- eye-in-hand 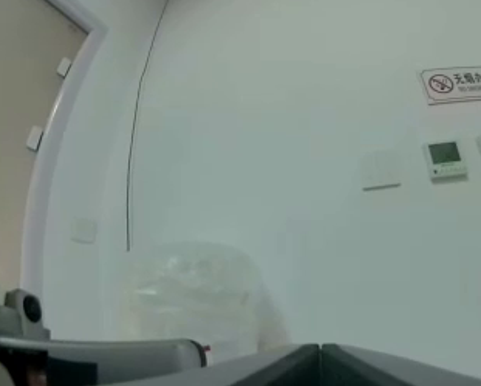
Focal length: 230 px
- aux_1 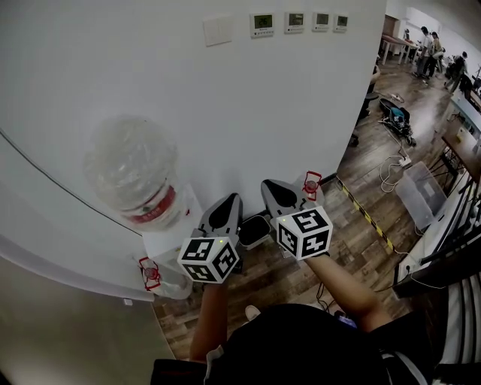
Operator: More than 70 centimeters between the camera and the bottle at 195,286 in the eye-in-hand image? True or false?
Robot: false
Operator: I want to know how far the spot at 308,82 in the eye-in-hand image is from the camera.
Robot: 63.0 centimeters
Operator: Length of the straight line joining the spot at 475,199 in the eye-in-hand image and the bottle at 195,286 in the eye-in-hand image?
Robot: 56.6 centimeters
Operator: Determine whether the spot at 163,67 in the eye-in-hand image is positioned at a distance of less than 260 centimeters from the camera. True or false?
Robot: true
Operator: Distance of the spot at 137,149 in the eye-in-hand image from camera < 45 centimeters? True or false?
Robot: false
